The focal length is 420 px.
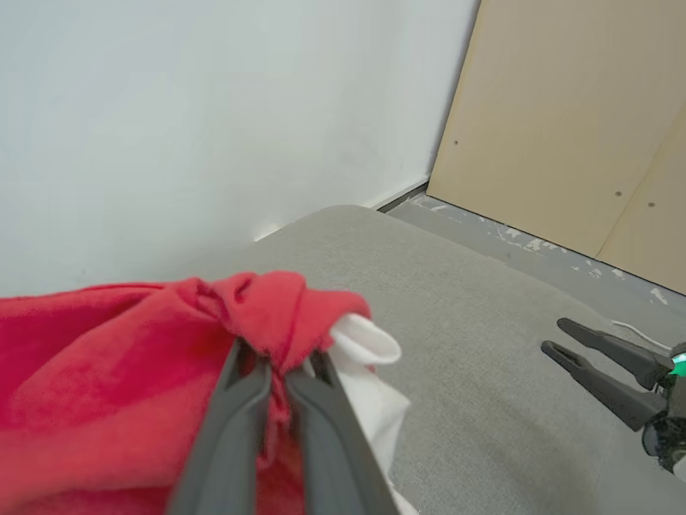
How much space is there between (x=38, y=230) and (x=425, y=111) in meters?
1.059

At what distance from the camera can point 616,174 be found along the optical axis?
1199 millimetres

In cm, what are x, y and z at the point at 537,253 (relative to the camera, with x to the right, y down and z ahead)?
(56.9, -1.2, 135.8)

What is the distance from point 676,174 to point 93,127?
50.75 inches

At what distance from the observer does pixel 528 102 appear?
3.980 ft

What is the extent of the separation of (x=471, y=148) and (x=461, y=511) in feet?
3.870

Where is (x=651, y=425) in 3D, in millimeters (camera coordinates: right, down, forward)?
(211, 116, 320)

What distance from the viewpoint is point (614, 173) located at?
1.199 m

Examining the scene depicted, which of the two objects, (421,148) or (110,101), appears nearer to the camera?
(110,101)

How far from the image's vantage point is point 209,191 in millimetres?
731

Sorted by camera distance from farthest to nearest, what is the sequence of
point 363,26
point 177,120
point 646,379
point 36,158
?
point 363,26
point 177,120
point 36,158
point 646,379

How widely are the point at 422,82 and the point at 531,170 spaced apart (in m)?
0.406

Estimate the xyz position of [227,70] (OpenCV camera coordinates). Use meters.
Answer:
(-0.185, -0.303, 0.656)

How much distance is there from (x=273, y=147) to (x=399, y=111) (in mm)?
463

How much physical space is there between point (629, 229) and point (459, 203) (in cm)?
45.2

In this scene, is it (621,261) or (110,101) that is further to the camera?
(621,261)

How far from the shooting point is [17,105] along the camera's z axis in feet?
1.414

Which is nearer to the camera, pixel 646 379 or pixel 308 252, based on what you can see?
pixel 646 379

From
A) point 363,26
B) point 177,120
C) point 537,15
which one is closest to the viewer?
point 177,120

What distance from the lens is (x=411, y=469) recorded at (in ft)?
1.177

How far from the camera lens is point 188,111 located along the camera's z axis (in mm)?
628

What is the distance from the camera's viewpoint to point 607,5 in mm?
1032

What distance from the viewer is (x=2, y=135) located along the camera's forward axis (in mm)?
430
